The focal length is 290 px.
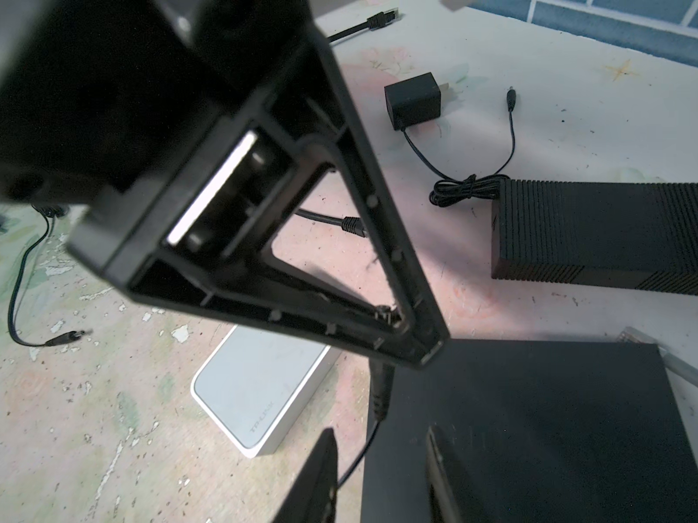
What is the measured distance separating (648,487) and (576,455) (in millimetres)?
32

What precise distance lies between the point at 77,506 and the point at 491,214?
1.175 ft

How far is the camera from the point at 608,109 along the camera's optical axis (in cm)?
25.8

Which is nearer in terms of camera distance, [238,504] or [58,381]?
[238,504]

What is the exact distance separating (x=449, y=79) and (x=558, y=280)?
0.800ft

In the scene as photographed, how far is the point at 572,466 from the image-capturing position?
0.136 m

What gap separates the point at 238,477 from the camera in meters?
0.195

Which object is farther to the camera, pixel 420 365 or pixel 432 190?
pixel 432 190

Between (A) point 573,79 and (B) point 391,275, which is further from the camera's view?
(A) point 573,79

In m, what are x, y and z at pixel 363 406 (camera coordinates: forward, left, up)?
(0.194, -0.010, -0.092)

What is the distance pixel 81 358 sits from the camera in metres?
0.271

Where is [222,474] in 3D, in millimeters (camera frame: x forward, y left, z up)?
(198, 83, -132)

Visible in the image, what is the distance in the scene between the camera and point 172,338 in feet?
0.844

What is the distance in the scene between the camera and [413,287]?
80 mm

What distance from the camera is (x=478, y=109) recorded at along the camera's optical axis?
0.296 metres

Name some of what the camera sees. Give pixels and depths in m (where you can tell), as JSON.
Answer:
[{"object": "white box", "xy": [263, 398], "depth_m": 0.191}, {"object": "black plug", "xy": [381, 385]}, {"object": "flat black switch", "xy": [540, 430], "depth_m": 0.146}]

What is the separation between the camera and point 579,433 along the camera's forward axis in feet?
0.464

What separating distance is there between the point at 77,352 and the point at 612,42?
61.5cm
